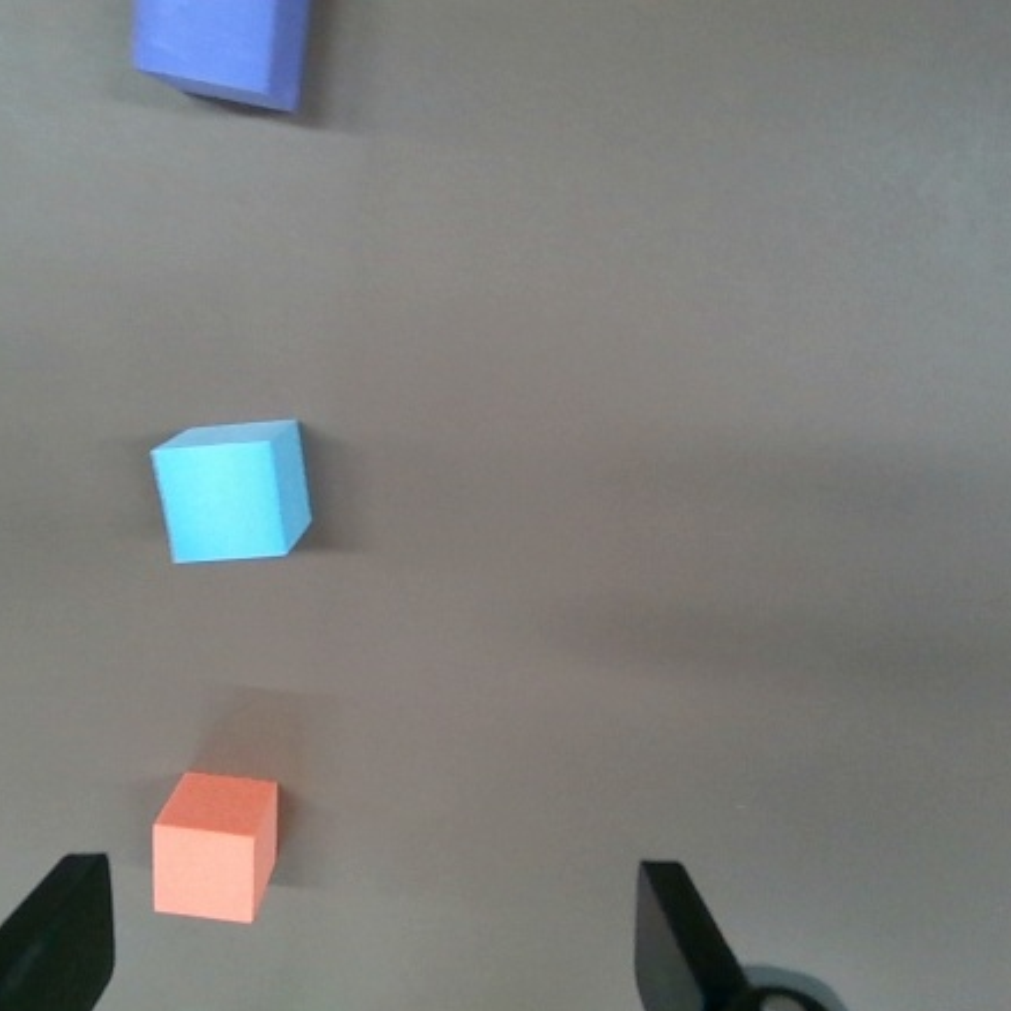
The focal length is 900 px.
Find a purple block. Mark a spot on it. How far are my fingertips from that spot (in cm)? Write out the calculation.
Where the fingertips would meet: at (383, 880), depth ≈ 16.4 cm
Purple block: at (225, 45), depth ≈ 38.1 cm
Ahead = object depth - fingertip depth = 38.1 - 16.4 = 21.7 cm
Right of the fingertips ≈ -8.3 cm
Down from the fingertips ≈ -27.9 cm
Straight-line distance = √(ahead² + right² + down²) = √(21.7² + (-8.3)² + (-27.9)²) = 36.3 cm
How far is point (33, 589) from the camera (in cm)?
53.7
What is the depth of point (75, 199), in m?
0.46
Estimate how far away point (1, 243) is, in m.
0.47
